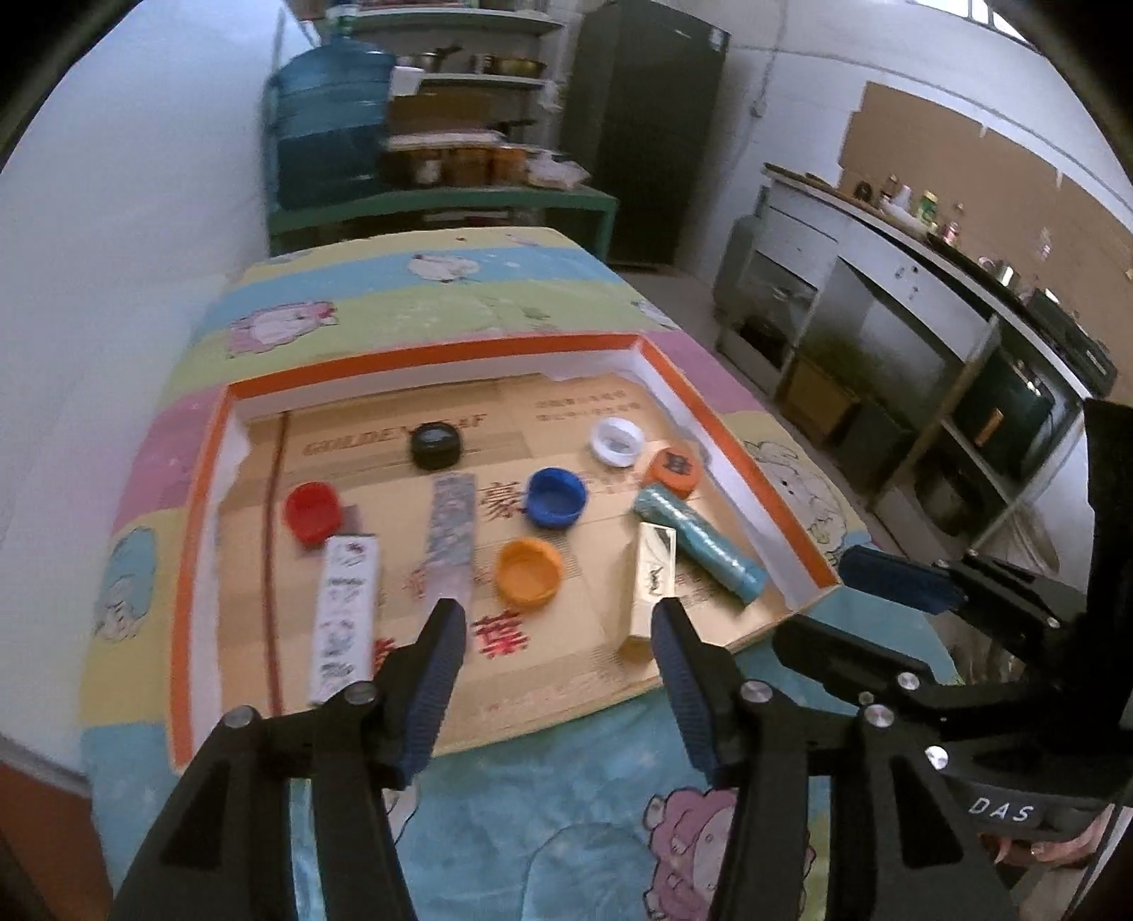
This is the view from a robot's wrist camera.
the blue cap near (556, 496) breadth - 3.0 centimeters
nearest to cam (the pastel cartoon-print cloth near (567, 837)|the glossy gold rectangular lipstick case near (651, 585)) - The pastel cartoon-print cloth
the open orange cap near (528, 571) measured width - 3.2 centimeters
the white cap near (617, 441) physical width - 3.2 centimeters
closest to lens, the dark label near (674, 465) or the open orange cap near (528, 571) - The open orange cap
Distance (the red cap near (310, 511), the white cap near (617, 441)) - 17.2 centimeters
